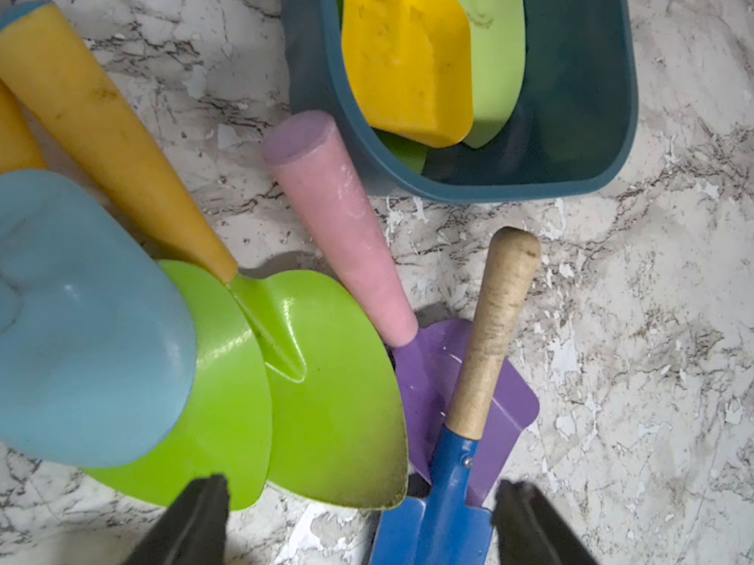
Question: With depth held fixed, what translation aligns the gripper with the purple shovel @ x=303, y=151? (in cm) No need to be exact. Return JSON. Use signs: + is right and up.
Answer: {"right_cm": -2, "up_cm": 3}

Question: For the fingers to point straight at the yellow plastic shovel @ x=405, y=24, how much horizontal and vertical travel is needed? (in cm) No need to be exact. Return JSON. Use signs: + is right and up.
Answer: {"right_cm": 2, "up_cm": 5}

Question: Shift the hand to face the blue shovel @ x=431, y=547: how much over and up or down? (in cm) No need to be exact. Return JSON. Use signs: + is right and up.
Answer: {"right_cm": 3, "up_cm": -14}

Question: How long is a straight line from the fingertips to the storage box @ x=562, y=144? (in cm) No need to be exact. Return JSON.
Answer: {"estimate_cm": 21}

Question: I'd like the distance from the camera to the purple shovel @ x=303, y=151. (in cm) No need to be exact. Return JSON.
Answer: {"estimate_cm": 16}

